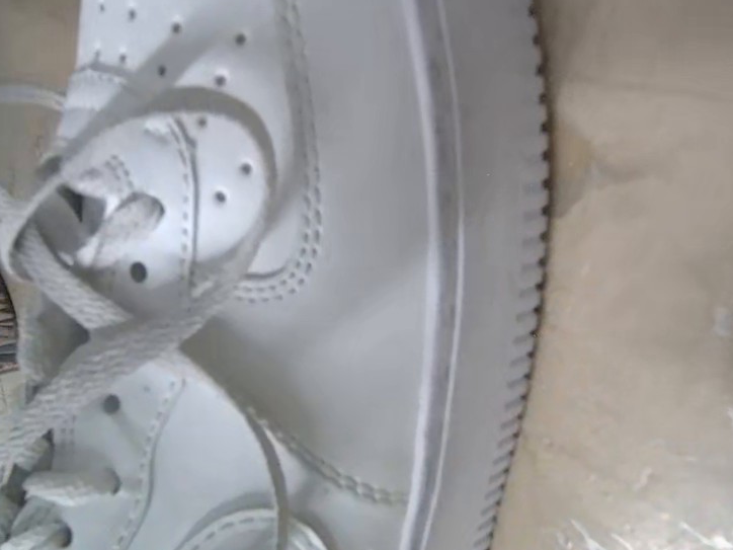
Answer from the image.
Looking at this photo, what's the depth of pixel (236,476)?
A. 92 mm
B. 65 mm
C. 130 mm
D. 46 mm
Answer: C.
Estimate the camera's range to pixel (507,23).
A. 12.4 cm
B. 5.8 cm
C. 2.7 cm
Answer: A.
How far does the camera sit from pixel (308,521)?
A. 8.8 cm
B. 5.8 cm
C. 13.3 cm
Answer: C.
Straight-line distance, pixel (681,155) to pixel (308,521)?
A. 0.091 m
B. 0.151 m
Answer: A.
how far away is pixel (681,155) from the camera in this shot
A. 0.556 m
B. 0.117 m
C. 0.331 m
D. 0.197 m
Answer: B.
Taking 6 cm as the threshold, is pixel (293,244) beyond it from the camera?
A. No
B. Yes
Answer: B.
